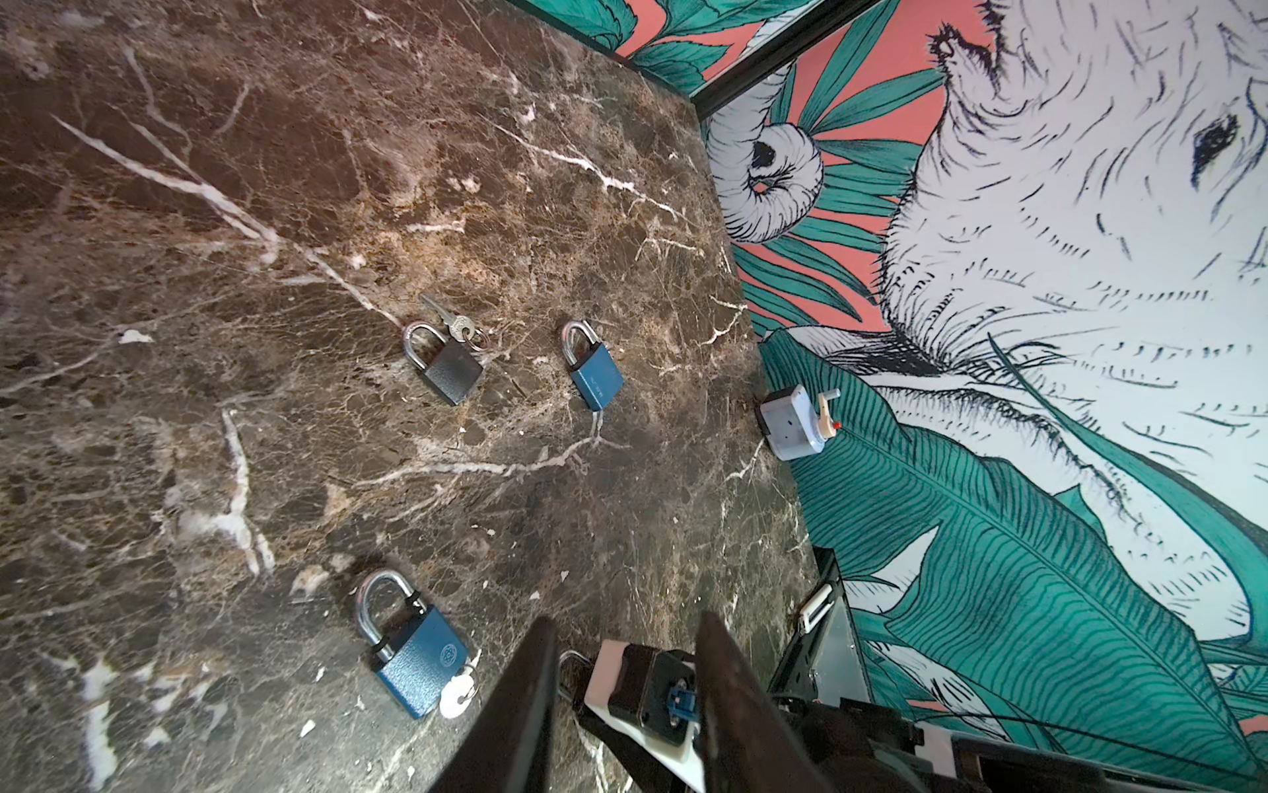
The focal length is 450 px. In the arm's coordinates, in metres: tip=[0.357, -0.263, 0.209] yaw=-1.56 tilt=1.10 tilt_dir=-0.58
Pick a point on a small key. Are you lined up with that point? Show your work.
Small key: at (450, 322)
Where the gripper would land if it went straight down: (317, 600)
Offset right in the image ≈ 0.042 m
Offset up in the image ≈ 0.154 m
Image right, in the arm's axes = (cos(yaw), sin(yaw)) = (cos(-1.56), sin(-1.56)) = (0.011, -1.000)
Image up, in the arm's axes = (-sin(yaw), cos(yaw)) = (1.000, 0.011)
Move = offset right × image right + offset up × image up = 0.042 × (0.011, -1.000) + 0.154 × (1.000, 0.011) = (0.154, -0.040) m
Goal = tip + move = (0.357, -0.263) + (0.154, -0.040) = (0.511, -0.303) m
Distance to move = √(0.154² + (-0.040)²) = 0.159 m
Lined up (within 0.02 m)? 0.159 ≥ 0.02, so no
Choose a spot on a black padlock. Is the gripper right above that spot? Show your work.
Black padlock: at (450, 371)
Where the gripper would land if it went straight down: (317, 600)
Offset right in the image ≈ 0.042 m
Offset up in the image ≈ 0.120 m
Image right, in the arm's axes = (cos(yaw), sin(yaw)) = (cos(-1.56), sin(-1.56)) = (0.011, -1.000)
Image up, in the arm's axes = (-sin(yaw), cos(yaw)) = (1.000, 0.011)
Move = offset right × image right + offset up × image up = 0.042 × (0.011, -1.000) + 0.120 × (1.000, 0.011) = (0.120, -0.041) m
Goal = tip + move = (0.357, -0.263) + (0.120, -0.041) = (0.477, -0.304) m
Distance to move = √(0.120² + (-0.041)²) = 0.127 m
Lined up (within 0.02 m)? 0.127 ≥ 0.02, so no
